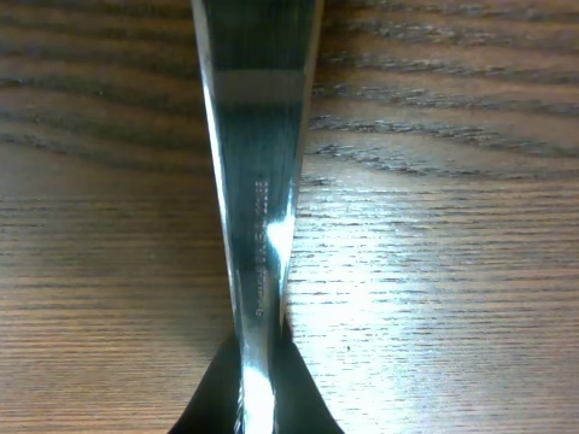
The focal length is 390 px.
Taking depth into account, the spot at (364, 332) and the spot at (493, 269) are 3 cm apart.
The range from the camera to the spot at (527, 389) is 11 cm.
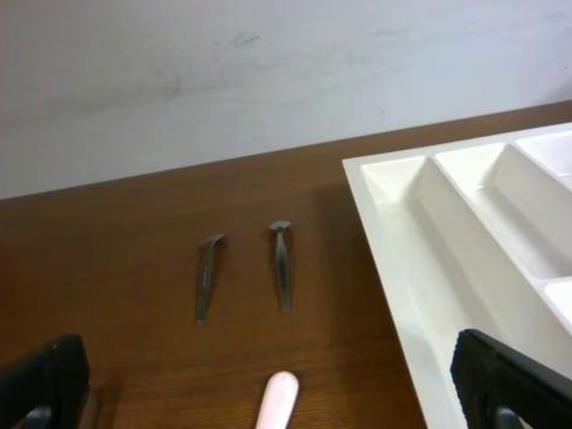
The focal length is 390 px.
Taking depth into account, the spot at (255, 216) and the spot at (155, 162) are 25 cm apart.
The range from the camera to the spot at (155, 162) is 62 cm.
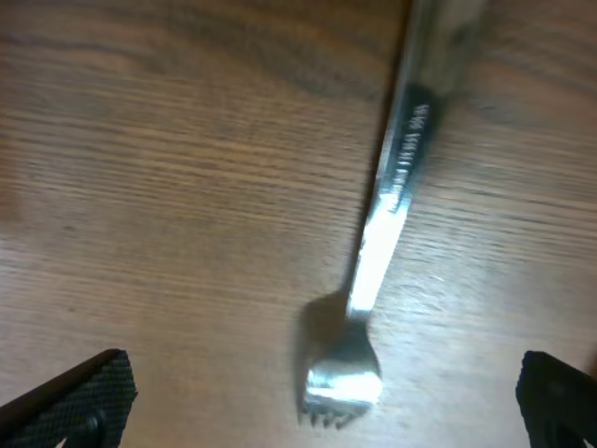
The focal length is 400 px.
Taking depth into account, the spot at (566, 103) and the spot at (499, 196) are 3 cm apart.
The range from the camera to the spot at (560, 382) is 8 cm.
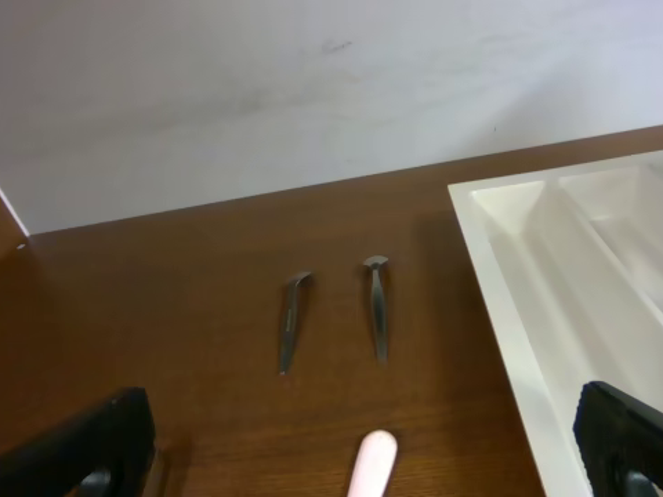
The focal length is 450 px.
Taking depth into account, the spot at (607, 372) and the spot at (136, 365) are 36 cm apart.
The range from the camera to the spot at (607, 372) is 27 cm.
